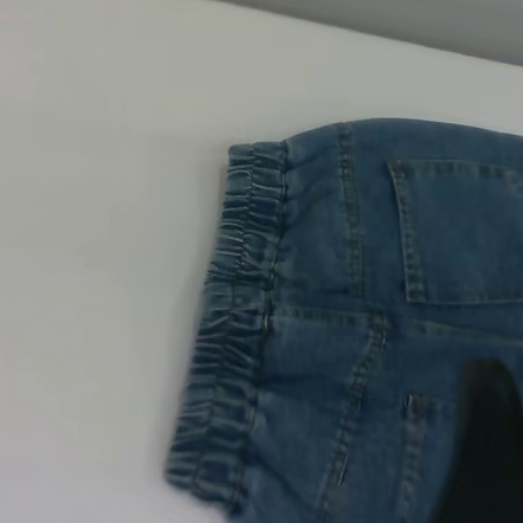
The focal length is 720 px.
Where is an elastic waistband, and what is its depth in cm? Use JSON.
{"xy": [207, 452], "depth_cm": 42.4}
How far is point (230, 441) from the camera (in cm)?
42.9
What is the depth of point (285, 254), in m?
0.496
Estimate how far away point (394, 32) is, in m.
0.697
